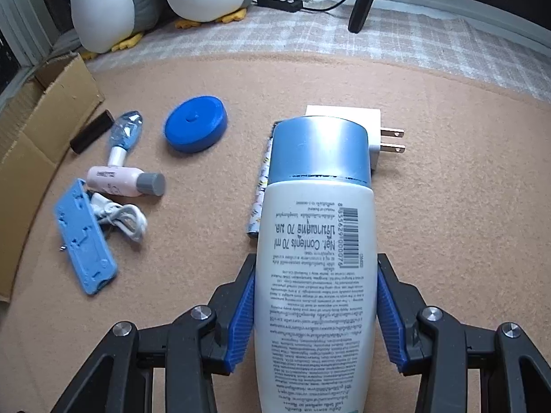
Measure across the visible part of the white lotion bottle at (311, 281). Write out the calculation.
Physical span ~ 4.5 cm
Endpoints: (255, 280), (377, 283)
Span in pixels = sqrt((377 - 255)**2 + (283 - 280)**2) = 122 px
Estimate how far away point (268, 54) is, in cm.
24.1
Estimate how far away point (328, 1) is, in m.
0.304
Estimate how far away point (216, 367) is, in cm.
6.1
